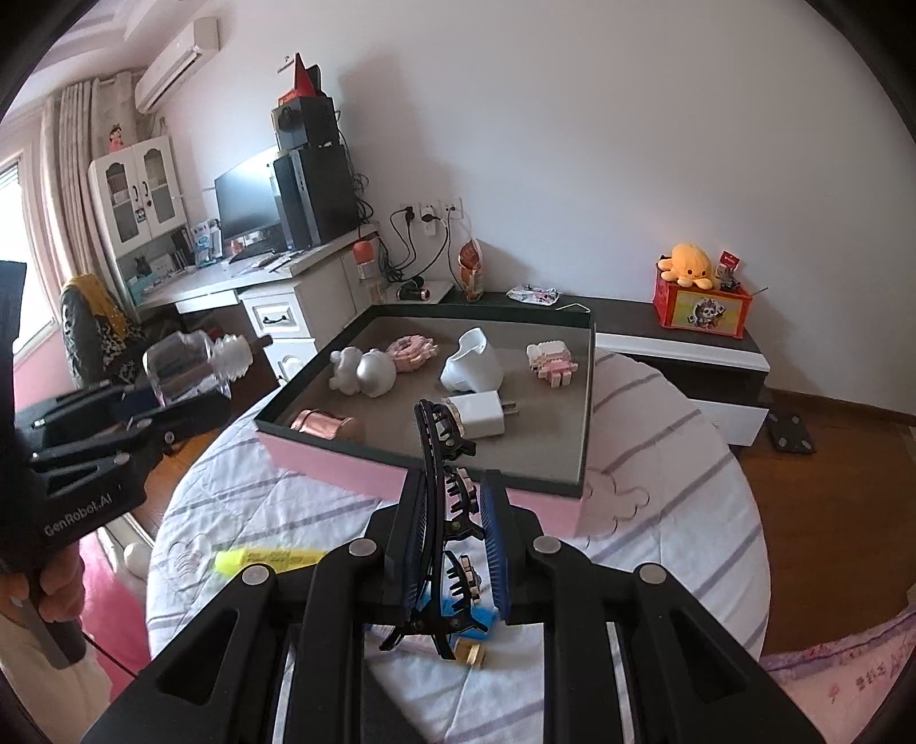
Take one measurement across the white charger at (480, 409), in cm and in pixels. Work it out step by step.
Physical span ≈ 4.0 cm
Edge pixels: (478, 393), (484, 437)
Apparent span = √((484 - 478)² + (437 - 393)²) = 44 px
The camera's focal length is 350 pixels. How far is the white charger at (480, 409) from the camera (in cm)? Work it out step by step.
Distance from the camera = focal length · physical span / apparent span = 350 · 4.0 / 44 = 31.8 cm
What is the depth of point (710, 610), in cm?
14.7
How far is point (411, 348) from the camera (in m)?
0.390
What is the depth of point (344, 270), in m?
1.183
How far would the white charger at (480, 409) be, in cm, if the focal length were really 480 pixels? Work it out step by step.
Distance from the camera = focal length · physical span / apparent span = 480 · 4.0 / 44 = 43.6 cm
